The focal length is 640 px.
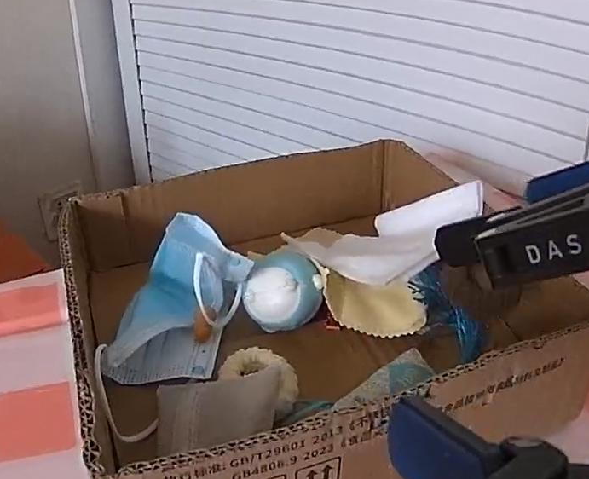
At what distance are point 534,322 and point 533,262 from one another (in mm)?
170

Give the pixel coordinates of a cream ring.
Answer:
(258, 366)

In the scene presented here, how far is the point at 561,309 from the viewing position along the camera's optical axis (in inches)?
12.62

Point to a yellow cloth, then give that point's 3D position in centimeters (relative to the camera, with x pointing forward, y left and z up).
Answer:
[369,310], at (35.5, -4.3, -3.9)

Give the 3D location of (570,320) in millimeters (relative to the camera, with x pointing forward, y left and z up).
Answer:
(314, -148, -41)

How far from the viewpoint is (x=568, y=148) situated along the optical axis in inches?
20.49

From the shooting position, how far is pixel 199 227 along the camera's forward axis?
1.063 feet

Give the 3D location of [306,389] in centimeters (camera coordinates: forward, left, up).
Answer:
(32.8, -0.7, -7.8)

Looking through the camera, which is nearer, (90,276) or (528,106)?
(90,276)

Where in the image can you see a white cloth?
(403, 233)

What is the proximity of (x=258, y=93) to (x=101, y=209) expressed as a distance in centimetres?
41.3

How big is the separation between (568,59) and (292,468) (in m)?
0.417

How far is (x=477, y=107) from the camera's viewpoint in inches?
22.60

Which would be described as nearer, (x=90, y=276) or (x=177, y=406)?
(x=177, y=406)

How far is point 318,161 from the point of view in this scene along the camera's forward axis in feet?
1.518

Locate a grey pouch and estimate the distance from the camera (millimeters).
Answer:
[216,412], 291 millimeters

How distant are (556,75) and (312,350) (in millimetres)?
332

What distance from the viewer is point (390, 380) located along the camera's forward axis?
0.312m

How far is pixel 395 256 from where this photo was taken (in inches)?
13.82

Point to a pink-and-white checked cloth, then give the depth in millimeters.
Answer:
[20,361], 370 millimeters

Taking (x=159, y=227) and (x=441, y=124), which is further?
(x=441, y=124)

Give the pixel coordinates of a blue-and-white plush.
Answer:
(280,293)

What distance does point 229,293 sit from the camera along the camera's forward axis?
354 mm
